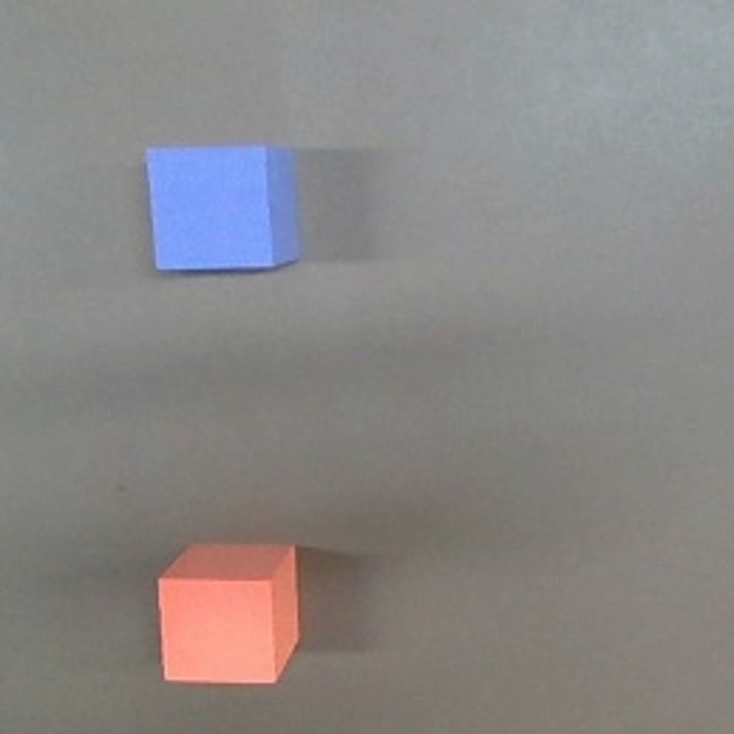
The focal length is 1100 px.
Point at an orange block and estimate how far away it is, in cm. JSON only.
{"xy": [222, 593], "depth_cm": 59.5}
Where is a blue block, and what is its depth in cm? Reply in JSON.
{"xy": [222, 202], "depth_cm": 54.0}
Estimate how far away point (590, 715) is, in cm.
66.9
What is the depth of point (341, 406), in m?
0.63
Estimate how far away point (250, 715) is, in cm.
67.5
